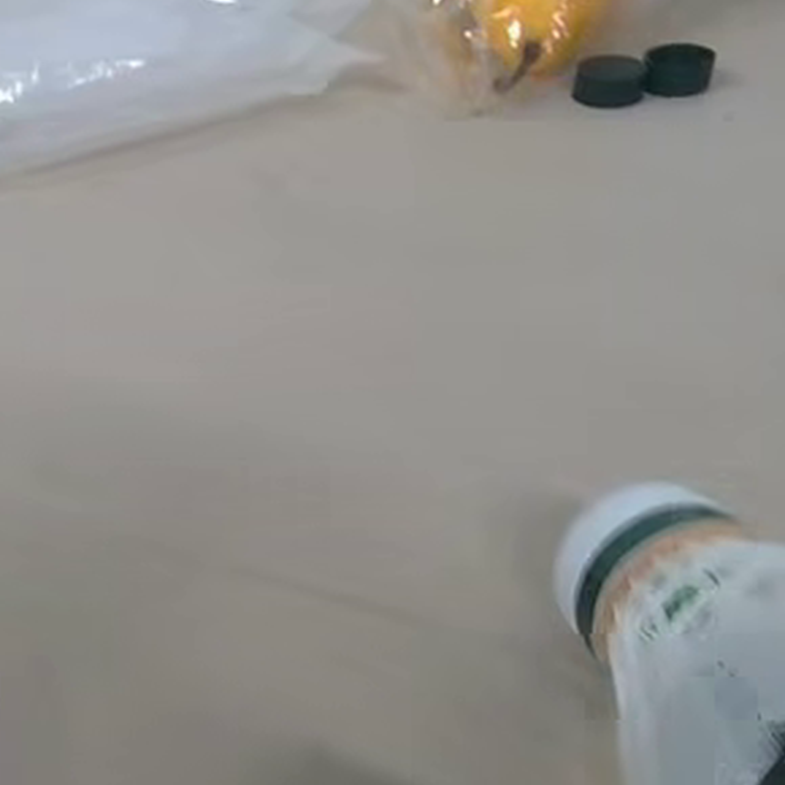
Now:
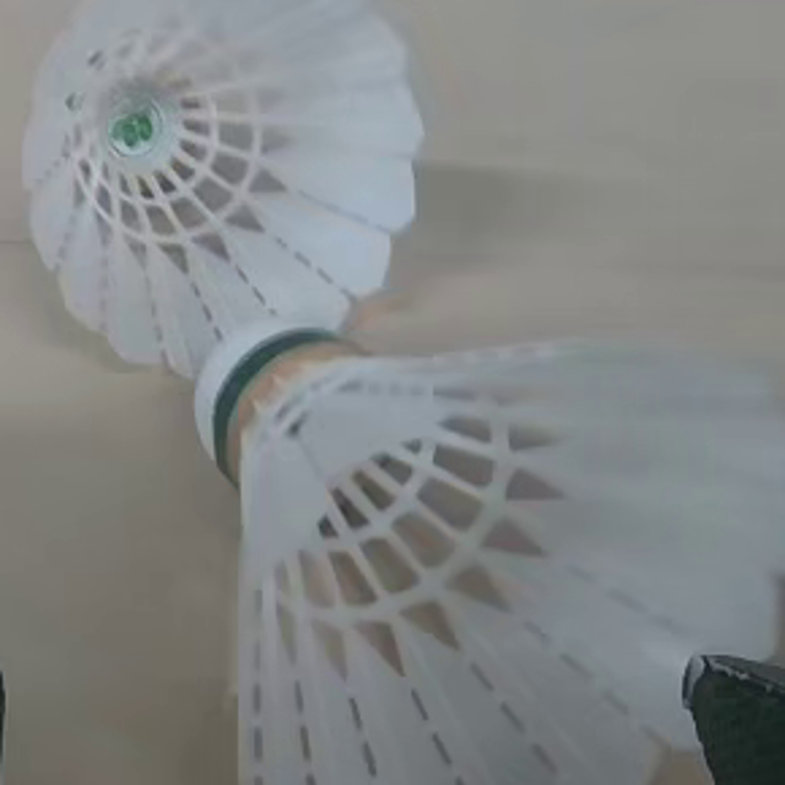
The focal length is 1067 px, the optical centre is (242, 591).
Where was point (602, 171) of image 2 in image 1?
out of view
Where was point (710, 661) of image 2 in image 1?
moved
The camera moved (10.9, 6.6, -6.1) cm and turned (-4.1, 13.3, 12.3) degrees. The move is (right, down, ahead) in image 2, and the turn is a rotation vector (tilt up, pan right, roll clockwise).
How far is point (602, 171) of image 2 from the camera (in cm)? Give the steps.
In image 1: out of view, so can't triangulate
Depth ≈ 19.0 cm
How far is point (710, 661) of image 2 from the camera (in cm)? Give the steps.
In image 1: it moved, so can't triangulate
Depth ≈ 9.8 cm
